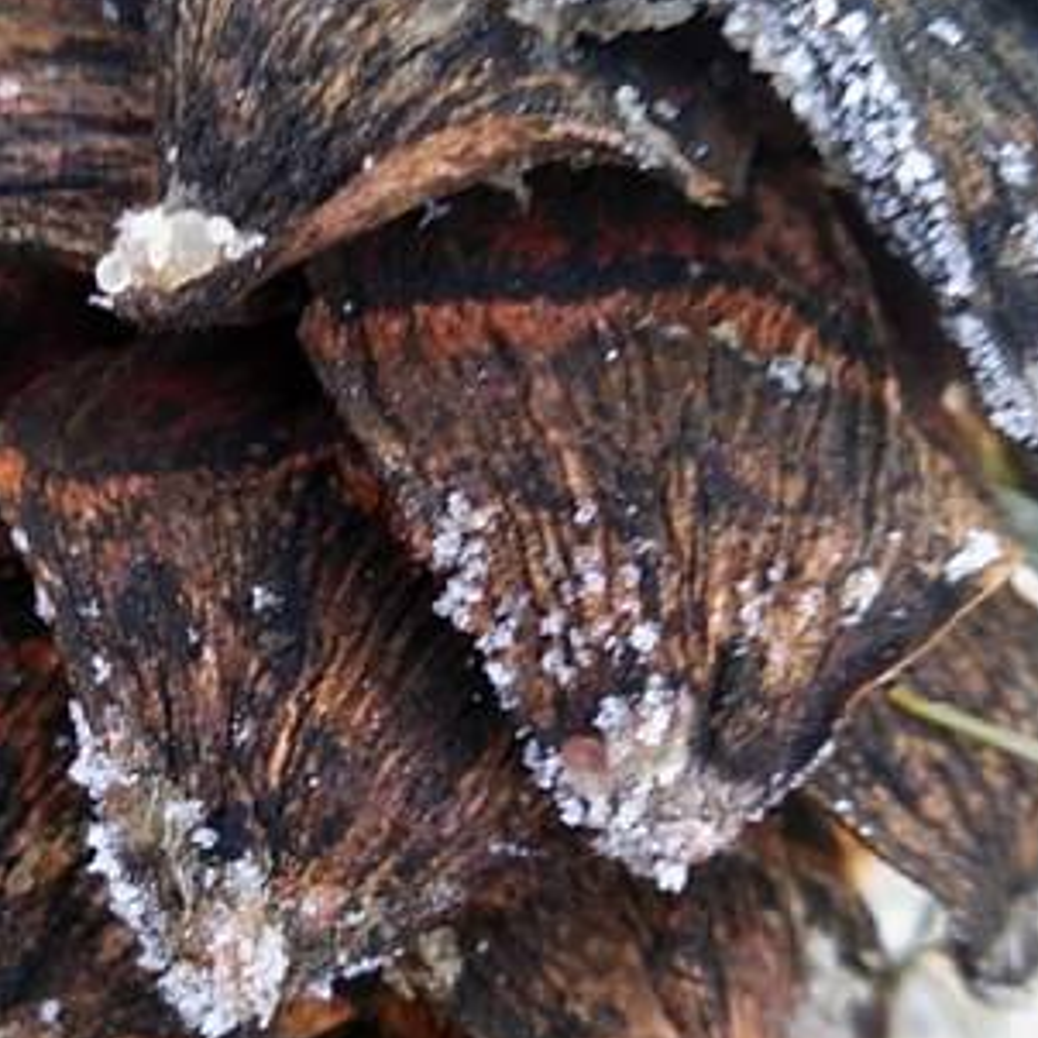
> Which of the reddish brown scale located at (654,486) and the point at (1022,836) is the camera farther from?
The point at (1022,836).
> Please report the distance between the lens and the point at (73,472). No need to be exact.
188 mm.
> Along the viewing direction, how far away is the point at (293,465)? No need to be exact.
191 mm.
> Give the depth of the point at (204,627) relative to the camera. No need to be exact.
186 mm.
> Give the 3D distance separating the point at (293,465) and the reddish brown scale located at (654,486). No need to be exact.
20 mm.
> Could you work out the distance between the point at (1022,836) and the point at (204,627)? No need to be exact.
52 mm.
